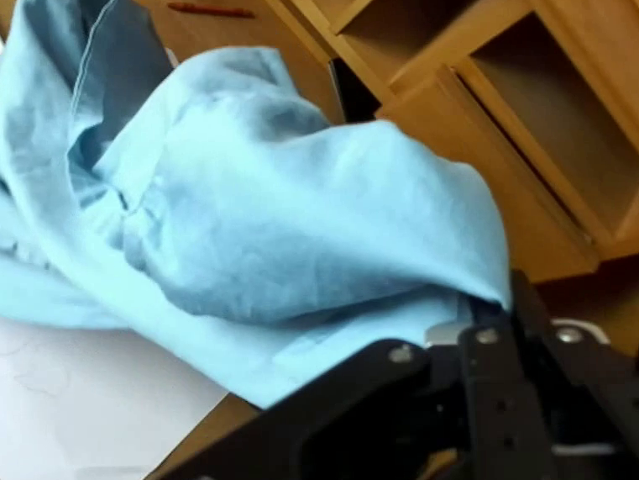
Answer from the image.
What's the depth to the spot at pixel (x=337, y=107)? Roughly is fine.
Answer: approx. 69 cm
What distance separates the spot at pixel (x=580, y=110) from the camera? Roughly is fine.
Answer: approx. 50 cm
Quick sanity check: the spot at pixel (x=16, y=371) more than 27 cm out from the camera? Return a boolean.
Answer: true
